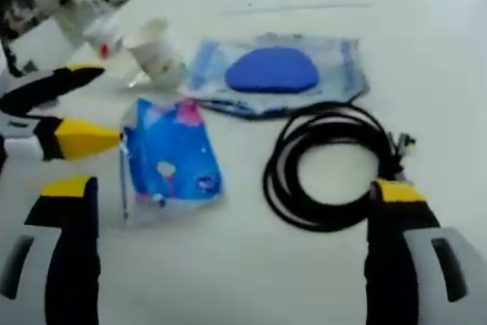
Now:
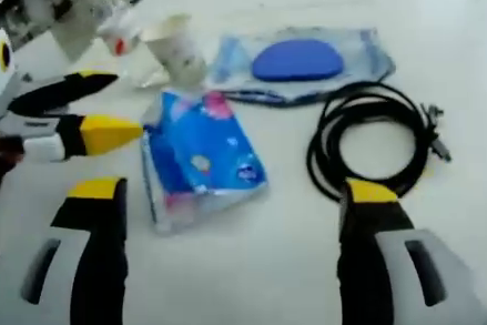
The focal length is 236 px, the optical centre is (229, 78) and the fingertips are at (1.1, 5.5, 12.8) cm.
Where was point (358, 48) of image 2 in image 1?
[336, 61]
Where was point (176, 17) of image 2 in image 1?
[156, 23]
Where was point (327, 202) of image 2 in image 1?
[276, 218]
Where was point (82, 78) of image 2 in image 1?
[71, 72]
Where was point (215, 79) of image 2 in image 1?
[190, 86]
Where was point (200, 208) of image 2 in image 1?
[163, 211]
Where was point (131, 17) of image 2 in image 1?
[115, 21]
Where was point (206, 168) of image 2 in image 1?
[170, 174]
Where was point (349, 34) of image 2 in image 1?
[330, 45]
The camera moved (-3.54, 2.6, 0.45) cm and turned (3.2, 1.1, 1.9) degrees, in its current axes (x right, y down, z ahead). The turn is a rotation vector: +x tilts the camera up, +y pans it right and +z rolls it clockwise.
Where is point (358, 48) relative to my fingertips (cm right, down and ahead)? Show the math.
Same point in image 1: (336, 61)
Lens distortion: too large to triangulate
Estimated depth ≈ 24.7 cm
Right of the camera ≈ 15.2 cm
Down from the camera ≈ -3.6 cm
Offset = (right, down, depth) − fingertips = (15.2, -3.6, 24.7) − (1.1, 5.5, 12.8) = (14.1, -9.1, 11.9) cm
Would closing now pinch that exact spot? no
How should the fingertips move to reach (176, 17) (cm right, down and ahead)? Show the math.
Same point in image 1: (156, 23)
Lens distortion: too large to triangulate
Estimated depth ≈ 30.8 cm
Right of the camera ≈ -7.1 cm
Down from the camera ≈ -8.4 cm
Offset = (right, down, depth) − fingertips = (-7.1, -8.4, 30.8) − (1.1, 5.5, 12.8) = (-8.2, -13.9, 18.0) cm
Would closing now pinch that exact spot? no
